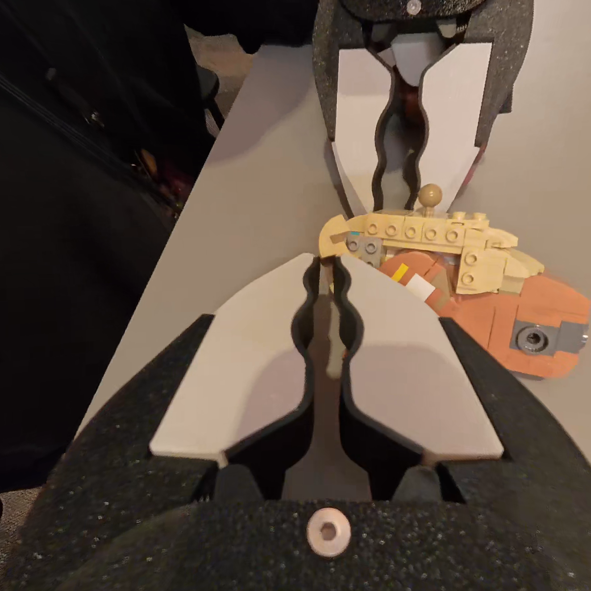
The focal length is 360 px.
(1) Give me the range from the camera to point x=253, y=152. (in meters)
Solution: 0.258 meters
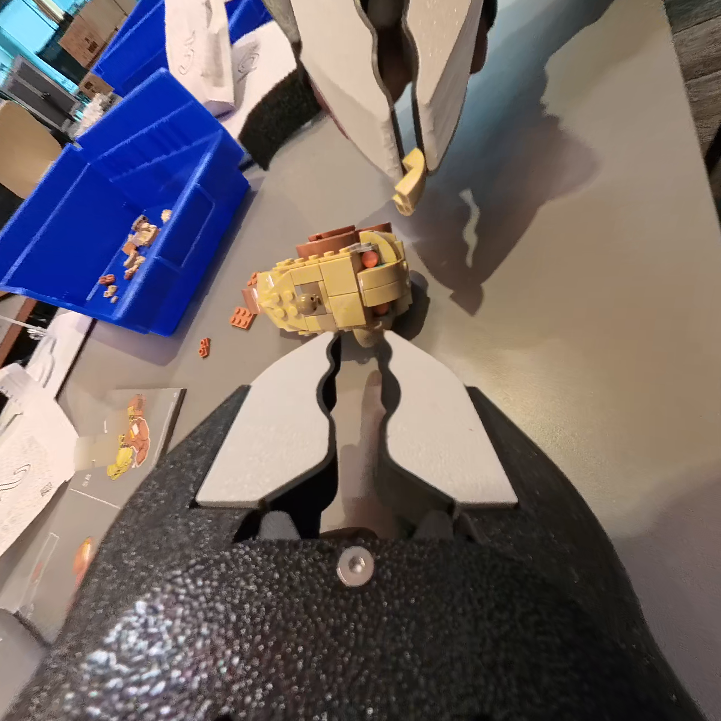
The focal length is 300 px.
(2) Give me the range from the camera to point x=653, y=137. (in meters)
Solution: 0.141 meters
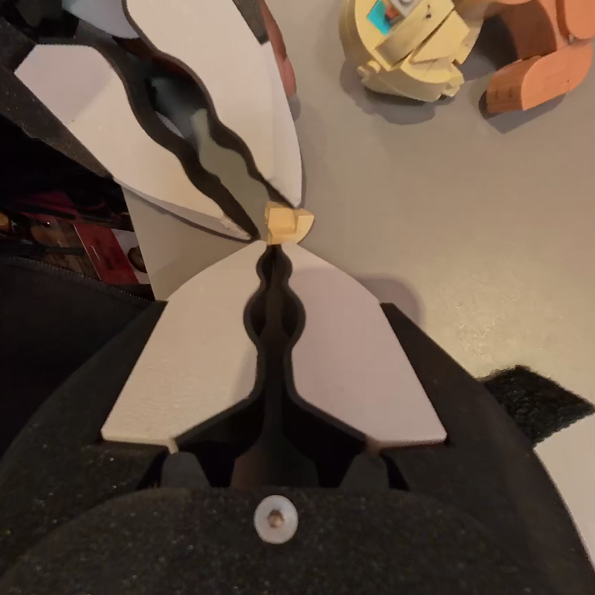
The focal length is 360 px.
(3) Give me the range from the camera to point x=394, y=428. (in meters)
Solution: 0.069 meters
